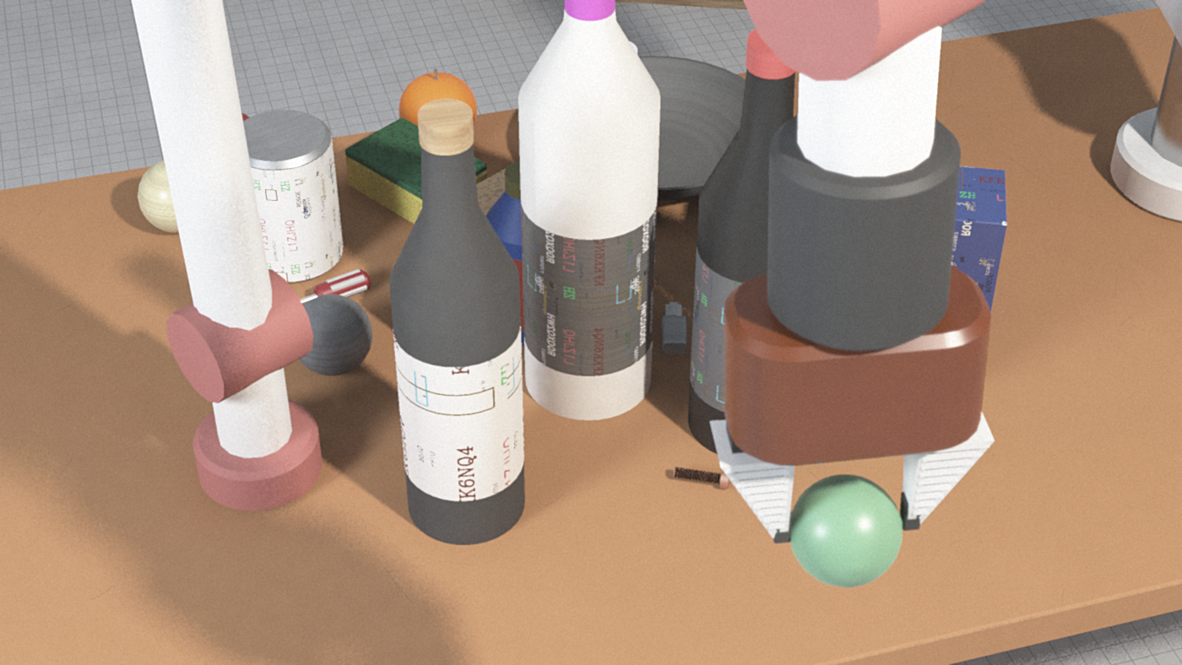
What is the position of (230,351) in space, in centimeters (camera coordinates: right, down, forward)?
(-21.6, 1.1, 111.9)

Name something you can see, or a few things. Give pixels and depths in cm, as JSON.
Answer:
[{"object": "can", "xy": [295, 192], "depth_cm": 132.8}]

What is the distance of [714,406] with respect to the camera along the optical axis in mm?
1221

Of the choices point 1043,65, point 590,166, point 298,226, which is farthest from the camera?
point 1043,65

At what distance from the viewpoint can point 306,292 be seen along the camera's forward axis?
1375 mm

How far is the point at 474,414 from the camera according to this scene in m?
1.111

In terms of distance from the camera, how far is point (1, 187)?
8.224 feet

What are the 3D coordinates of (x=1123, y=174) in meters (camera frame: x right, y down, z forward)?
(0.418, -0.124, 1.463)

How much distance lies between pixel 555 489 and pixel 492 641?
0.134 m

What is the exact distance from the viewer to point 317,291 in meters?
1.354

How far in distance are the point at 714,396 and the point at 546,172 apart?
18.9 centimetres

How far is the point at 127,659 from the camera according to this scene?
1.110m

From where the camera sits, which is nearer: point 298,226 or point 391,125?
point 298,226

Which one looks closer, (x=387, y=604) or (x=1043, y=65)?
(x=387, y=604)

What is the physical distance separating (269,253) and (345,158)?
133mm

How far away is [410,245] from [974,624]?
0.412m

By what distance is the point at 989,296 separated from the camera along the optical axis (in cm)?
132.8

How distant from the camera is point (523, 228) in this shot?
120.4 cm
